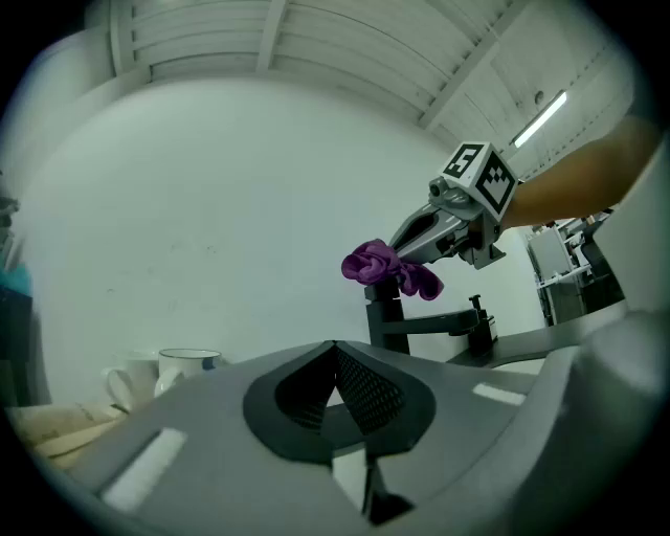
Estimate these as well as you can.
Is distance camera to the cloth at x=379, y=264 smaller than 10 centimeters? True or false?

false

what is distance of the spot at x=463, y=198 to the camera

~15 centimeters

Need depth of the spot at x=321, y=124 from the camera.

~52 centimeters

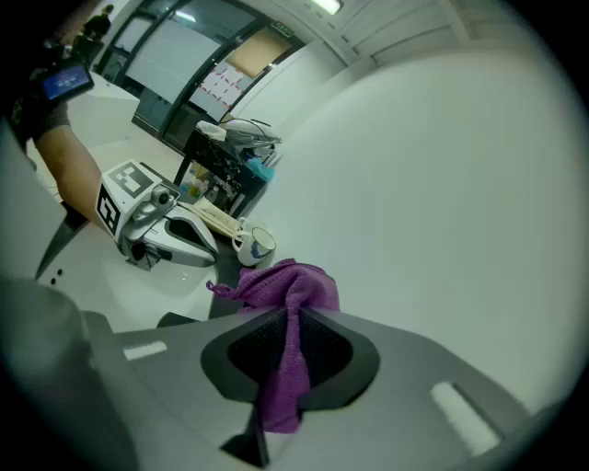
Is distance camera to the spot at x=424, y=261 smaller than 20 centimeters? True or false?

true

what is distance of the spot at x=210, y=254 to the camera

~18 centimeters

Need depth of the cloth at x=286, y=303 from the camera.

~11 centimeters

